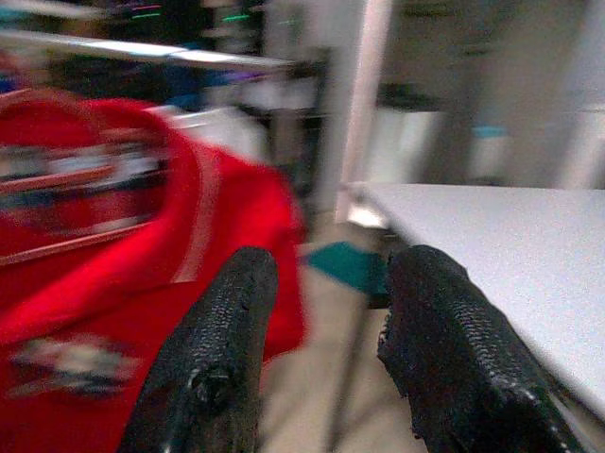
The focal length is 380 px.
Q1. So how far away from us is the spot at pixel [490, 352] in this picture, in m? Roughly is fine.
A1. approx. 0.06 m

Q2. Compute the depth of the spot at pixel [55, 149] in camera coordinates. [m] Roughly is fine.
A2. approx. 0.28 m

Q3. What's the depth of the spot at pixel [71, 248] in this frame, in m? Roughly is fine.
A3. approx. 0.29 m

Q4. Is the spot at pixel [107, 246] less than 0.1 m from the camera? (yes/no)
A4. no

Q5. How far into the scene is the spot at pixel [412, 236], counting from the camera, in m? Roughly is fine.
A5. approx. 0.55 m

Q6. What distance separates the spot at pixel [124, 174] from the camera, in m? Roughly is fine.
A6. approx. 0.29 m

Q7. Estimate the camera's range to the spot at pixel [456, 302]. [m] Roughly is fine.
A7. approx. 0.07 m

